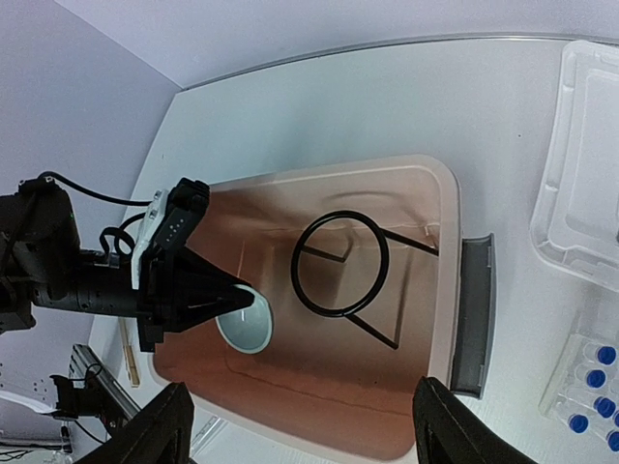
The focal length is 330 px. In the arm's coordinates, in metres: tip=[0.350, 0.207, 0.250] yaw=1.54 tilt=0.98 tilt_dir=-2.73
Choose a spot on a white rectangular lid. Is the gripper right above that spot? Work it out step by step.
White rectangular lid: pixel (574, 222)
Spot straight below the gripper: (438, 365)
Gap right in the picture ≈ 0.163 m
Gap up in the picture ≈ 0.112 m
Picture right, in the arm's axes = (cos(yaw), sin(yaw)) = (cos(1.54), sin(1.54)) = (0.031, 1.000)
Picture up, in the arm's axes = (-sin(yaw), cos(yaw)) = (-1.000, 0.031)
Move = gap right × picture right + gap up × picture up = 0.163 × (0.031, 1.000) + 0.112 × (-1.000, 0.031) = (-0.107, 0.166) m
Target = tip + move = (0.350, 0.207) + (-0.107, 0.166) = (0.243, 0.373) m
Distance to move = √((-0.107)² + 0.166²) = 0.197 m
Lined up (within 0.02 m)? 0.197 ≥ 0.02, so no
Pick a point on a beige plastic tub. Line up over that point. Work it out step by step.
Beige plastic tub: pixel (327, 391)
Spot straight below the gripper: (438, 365)
Gap right in the picture ≈ -0.121 m
Gap up in the picture ≈ -0.023 m
Picture right, in the arm's axes = (cos(yaw), sin(yaw)) = (cos(1.54), sin(1.54)) = (0.031, 1.000)
Picture up, in the arm's axes = (-sin(yaw), cos(yaw)) = (-1.000, 0.031)
Move = gap right × picture right + gap up × picture up = -0.121 × (0.031, 1.000) + (-0.023) × (-1.000, 0.031) = (0.019, -0.122) m
Target = tip + move = (0.350, 0.207) + (0.019, -0.122) = (0.369, 0.085) m
Distance to move = √(0.019² + (-0.122)²) = 0.123 m
Already lined up (within 0.02 m)? 0.123 ≥ 0.02, so no
